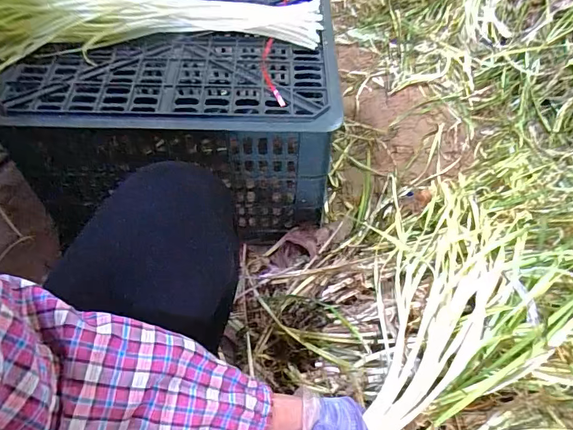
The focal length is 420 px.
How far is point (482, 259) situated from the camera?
60.9 centimetres

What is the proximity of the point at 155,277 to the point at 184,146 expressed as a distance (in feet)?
1.197

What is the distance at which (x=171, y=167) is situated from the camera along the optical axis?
64.9 centimetres

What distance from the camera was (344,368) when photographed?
56.9cm

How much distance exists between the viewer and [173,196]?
2.335 feet

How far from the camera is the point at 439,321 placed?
0.555 meters

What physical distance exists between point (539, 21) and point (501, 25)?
0.090 m

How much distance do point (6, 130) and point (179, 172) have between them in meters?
0.239

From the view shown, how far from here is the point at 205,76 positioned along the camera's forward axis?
61.9cm

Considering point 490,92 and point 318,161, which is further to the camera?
point 490,92

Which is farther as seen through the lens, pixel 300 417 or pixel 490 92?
pixel 490 92

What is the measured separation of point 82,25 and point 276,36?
29.1 centimetres

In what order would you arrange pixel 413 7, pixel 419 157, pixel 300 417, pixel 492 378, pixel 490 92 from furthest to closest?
pixel 413 7, pixel 490 92, pixel 419 157, pixel 492 378, pixel 300 417

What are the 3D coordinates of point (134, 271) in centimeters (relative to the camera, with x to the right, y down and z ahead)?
(-30.7, 11.5, 84.5)

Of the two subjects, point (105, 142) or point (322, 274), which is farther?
point (322, 274)

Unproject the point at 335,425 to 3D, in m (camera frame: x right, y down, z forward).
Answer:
(0.048, 0.206, 0.404)

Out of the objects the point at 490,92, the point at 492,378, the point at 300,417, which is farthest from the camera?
the point at 490,92

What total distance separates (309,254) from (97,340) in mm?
459

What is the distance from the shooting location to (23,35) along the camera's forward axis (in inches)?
24.98

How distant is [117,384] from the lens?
31.8 cm

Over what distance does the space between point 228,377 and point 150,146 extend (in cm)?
36.2

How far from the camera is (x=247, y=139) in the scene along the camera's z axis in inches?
22.89

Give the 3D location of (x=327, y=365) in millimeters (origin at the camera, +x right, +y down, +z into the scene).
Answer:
(58, 213, 584)
